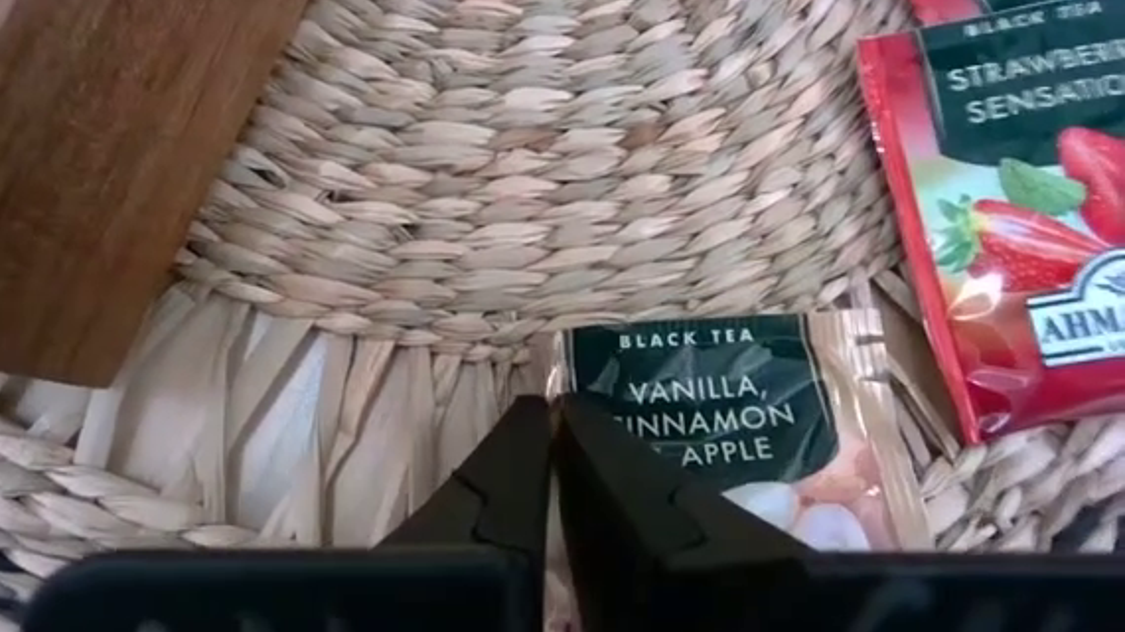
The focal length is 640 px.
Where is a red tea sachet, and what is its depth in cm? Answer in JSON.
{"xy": [995, 89], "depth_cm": 11.2}
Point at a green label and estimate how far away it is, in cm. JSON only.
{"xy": [711, 388], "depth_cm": 10.3}
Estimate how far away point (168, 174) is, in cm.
9.6
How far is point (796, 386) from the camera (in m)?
0.103
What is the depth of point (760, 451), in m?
0.100
